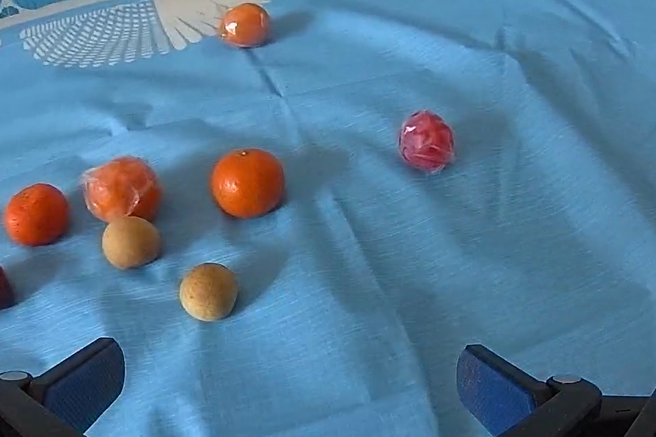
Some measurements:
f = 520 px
> What's the straight distance from the small wrapped mandarin at [245, 25] over to the pinkish wrapped fruit at [426, 140]?
A: 9.9 centimeters
B: 18.6 centimeters
C: 2.8 centimeters
D: 5.2 centimeters
B: 18.6 centimeters
> From this vantage point, how far off is the pinkish wrapped fruit at [426, 140]?
A: 12.6 centimeters
B: 26.1 centimeters
B: 26.1 centimeters
> Estimate the camera's range to the small wrapped mandarin at [245, 25].
A: 7.7 centimeters
B: 37.0 centimeters
C: 16.9 centimeters
B: 37.0 centimeters
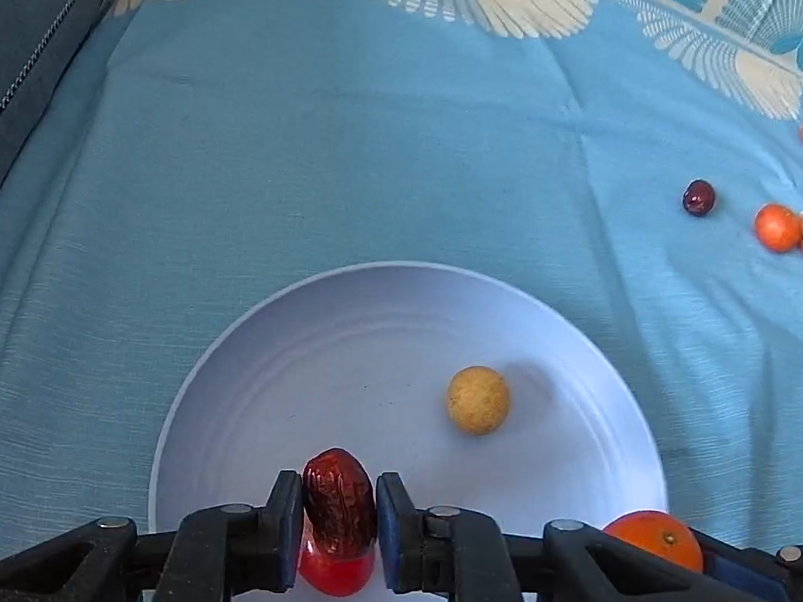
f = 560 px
> What's the straight distance from the wrinkled dark red date at [340, 498] over to the pale blue plate at [359, 358]?
A: 20.2 centimeters
B: 9.6 centimeters
B: 9.6 centimeters
> From this vantage point, how far off is the yellow ball fruit at [479, 400]?
A: 45.2 centimeters
B: 21.1 centimeters
B: 21.1 centimeters
> Estimate the camera's range to the wrinkled dark red date at [340, 498].
A: 31.9 centimeters
B: 9.0 centimeters
C: 21.0 centimeters
D: 13.7 centimeters
D: 13.7 centimeters
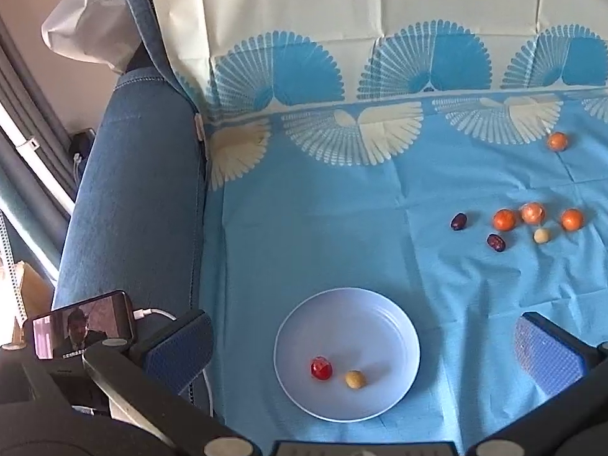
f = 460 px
> What's the straight distance from the pale round fruit at [541, 235] over to the phone at [79, 333]?
A: 40.0 centimeters
B: 68.6 centimeters
B: 68.6 centimeters
> From this vantage point, how far off is the pale round fruit at [541, 235]?
A: 71.4 centimeters
B: 44.7 centimeters
A: 71.4 centimeters
> Estimate the camera's range to the small yellow fruit at [355, 379].
A: 37.0 centimeters
B: 59.1 centimeters
B: 59.1 centimeters
